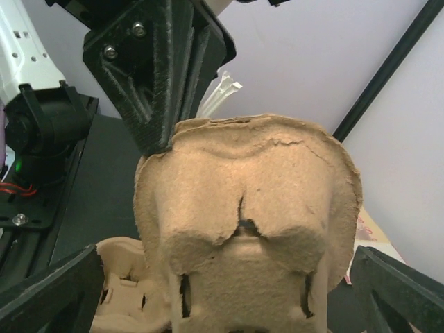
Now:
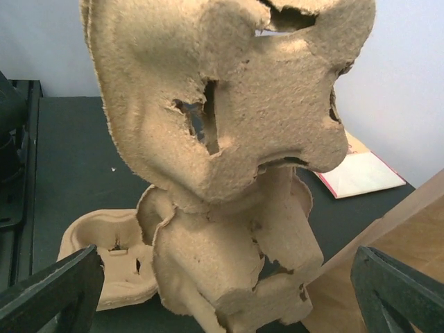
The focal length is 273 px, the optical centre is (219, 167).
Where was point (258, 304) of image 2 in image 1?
out of view
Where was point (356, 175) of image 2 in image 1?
hidden
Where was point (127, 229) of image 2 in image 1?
[143, 262]
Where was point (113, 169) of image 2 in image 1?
hidden
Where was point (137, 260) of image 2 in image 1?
[144, 296]
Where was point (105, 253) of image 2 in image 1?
[116, 281]
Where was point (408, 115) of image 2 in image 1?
[436, 217]
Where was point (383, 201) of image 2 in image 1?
hidden
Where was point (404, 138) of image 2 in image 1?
[428, 239]
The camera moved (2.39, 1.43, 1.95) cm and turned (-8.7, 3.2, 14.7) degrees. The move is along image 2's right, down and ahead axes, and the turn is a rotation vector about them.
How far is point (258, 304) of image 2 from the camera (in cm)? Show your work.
Same point in image 1: out of view, so can't triangulate
Estimated depth ≈ 13.8 cm
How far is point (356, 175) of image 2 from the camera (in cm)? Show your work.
Same point in image 1: hidden, so can't triangulate
Estimated depth ≈ 56.3 cm
